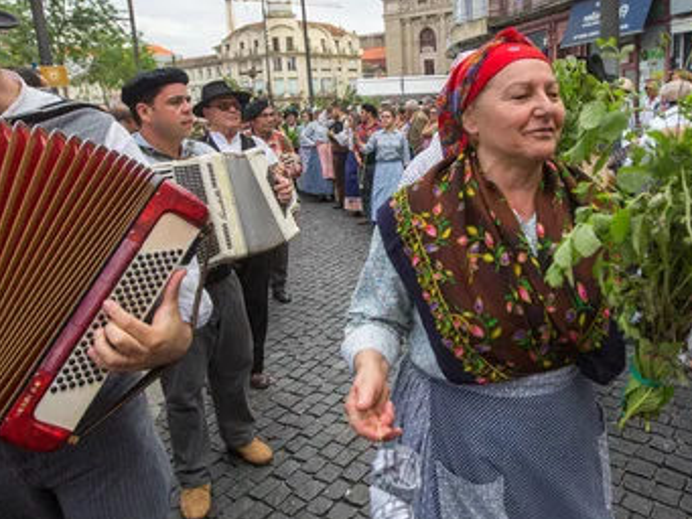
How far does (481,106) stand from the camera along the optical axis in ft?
5.36

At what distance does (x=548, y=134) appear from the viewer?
5.04ft

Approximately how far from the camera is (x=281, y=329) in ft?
18.9

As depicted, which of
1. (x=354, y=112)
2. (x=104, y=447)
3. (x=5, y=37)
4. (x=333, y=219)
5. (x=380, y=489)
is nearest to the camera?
(x=380, y=489)

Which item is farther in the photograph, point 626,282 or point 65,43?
point 65,43

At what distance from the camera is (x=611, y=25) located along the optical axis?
21.0 feet

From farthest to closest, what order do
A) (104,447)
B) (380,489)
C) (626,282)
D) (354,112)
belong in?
1. (354,112)
2. (104,447)
3. (380,489)
4. (626,282)

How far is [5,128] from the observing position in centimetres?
158

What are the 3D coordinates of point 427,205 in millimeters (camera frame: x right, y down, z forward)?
(242, -159, 1638)

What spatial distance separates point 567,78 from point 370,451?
8.09 feet

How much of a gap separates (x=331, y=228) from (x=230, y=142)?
20.5 feet

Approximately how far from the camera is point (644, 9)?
14.1 metres

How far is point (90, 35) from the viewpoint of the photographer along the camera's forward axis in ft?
57.3

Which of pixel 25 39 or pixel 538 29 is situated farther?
pixel 538 29

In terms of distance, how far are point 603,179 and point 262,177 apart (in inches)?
84.0

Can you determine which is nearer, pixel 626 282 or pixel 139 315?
pixel 626 282

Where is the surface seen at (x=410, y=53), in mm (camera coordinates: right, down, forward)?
(6422, -20017, 53838)

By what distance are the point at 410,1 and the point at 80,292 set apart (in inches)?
2244

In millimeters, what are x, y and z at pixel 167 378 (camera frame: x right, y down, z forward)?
(-904, 607, 3170)

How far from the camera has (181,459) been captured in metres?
3.29

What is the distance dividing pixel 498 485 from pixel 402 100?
1137 inches

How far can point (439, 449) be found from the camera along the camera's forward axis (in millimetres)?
1663

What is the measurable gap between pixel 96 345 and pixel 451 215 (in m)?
0.98
